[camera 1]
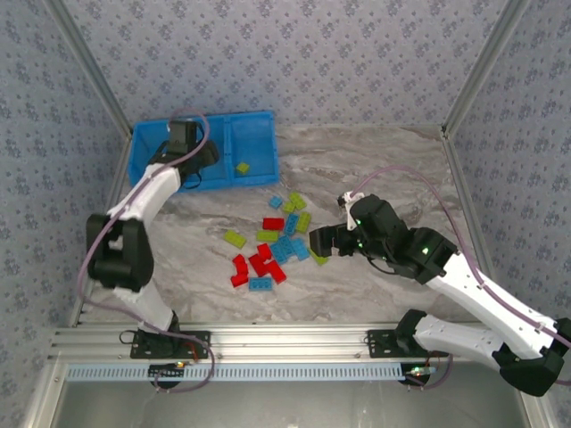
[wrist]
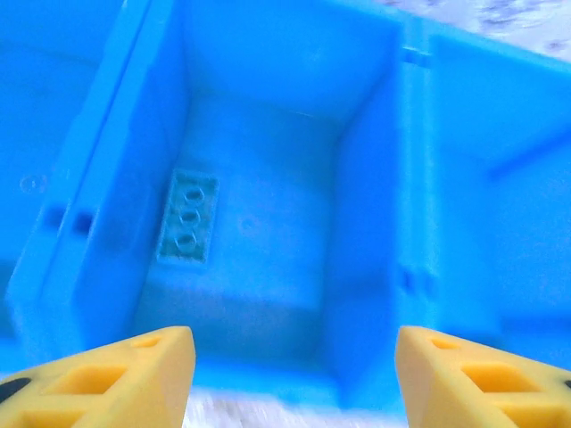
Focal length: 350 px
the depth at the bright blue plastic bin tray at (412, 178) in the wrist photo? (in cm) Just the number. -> 17.9
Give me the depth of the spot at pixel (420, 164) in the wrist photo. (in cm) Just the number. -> 18.3
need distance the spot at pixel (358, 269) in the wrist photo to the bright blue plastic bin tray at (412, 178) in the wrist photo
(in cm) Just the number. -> 6.2
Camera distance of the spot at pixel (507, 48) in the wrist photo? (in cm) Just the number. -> 23.0
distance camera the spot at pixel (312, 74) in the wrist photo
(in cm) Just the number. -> 26.0
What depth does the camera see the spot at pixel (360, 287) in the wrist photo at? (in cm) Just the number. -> 19.9
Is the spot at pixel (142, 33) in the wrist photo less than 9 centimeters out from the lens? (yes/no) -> no
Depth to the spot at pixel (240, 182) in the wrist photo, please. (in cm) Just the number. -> 27.5
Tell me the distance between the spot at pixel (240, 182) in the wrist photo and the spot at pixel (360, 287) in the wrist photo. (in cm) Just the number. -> 12.7
